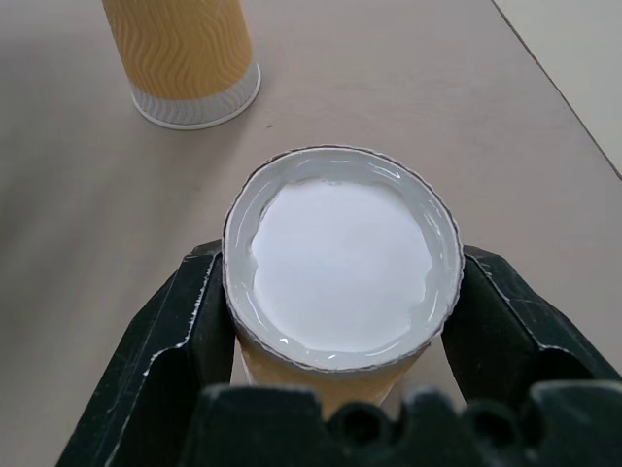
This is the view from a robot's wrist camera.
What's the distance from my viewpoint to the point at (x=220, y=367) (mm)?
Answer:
77 mm
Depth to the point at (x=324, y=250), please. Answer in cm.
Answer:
8.3 cm
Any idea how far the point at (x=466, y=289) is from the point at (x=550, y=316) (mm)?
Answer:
18 mm
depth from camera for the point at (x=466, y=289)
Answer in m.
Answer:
0.081 m
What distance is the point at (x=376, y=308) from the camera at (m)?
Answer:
0.076 m
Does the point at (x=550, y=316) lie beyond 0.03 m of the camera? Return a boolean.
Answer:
true
